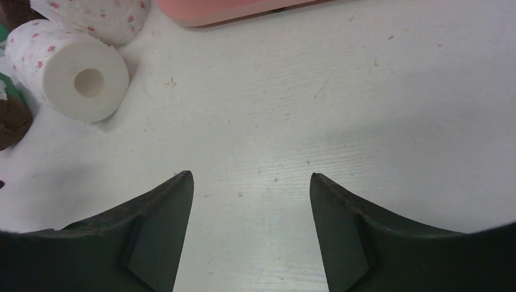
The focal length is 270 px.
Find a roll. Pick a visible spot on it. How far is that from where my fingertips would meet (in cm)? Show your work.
Where the fingertips would meet: at (250, 178), depth ≈ 14.9 cm
Roll: at (70, 69), depth ≈ 32.2 cm
Forward = object depth - fingertip depth = 32.2 - 14.9 = 17.3 cm
Right of the fingertips ≈ -22.5 cm
Down from the fingertips ≈ -11.2 cm
Total distance = sqrt(forward^2 + right^2 + down^2) = sqrt(17.3^2 + (-22.5)^2 + (-11.2)^2) = 30.5 cm
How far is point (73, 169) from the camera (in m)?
0.41
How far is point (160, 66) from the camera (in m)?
0.38
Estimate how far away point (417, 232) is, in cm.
6.7
